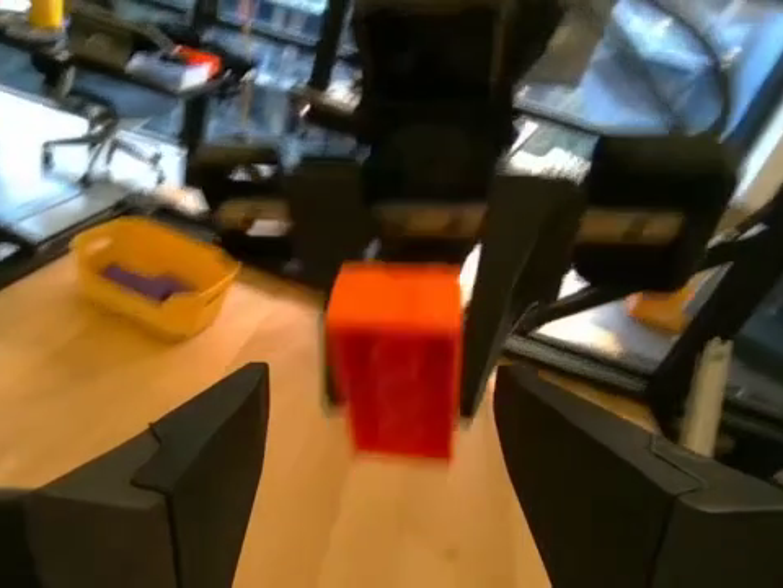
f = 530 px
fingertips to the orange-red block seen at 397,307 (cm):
2.1
